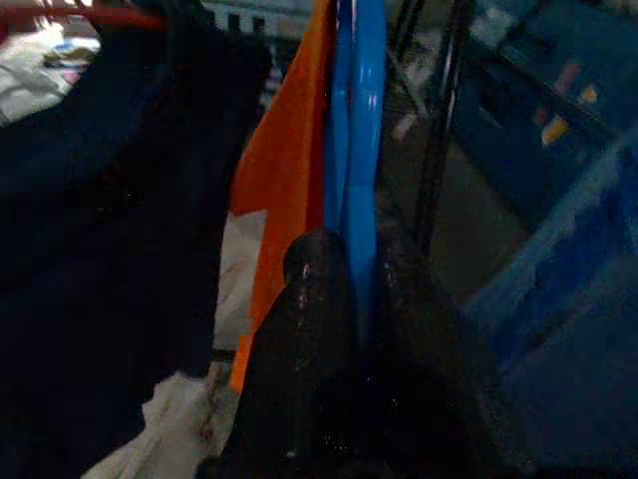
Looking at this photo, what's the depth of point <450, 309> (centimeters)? 6.4
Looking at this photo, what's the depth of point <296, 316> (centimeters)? 6.3
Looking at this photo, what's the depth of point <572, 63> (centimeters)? 58.4
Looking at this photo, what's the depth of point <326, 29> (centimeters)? 11.8
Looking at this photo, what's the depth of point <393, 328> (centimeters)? 6.4
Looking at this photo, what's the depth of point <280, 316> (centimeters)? 6.5
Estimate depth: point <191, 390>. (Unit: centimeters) 80.0
